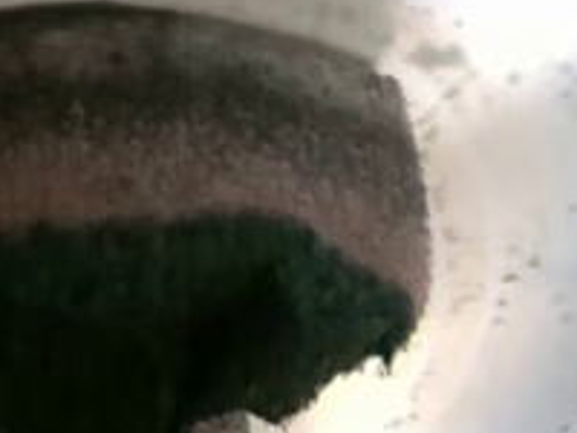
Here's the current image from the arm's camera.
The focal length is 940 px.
straight-line distance the spot at pixel (x=263, y=269) to the dark sponge near (x=113, y=215): 1.4 cm
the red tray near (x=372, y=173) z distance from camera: Not visible
proximity winner the spot at pixel (x=263, y=362) vs the spot at pixel (x=494, y=336): The spot at pixel (x=263, y=362)
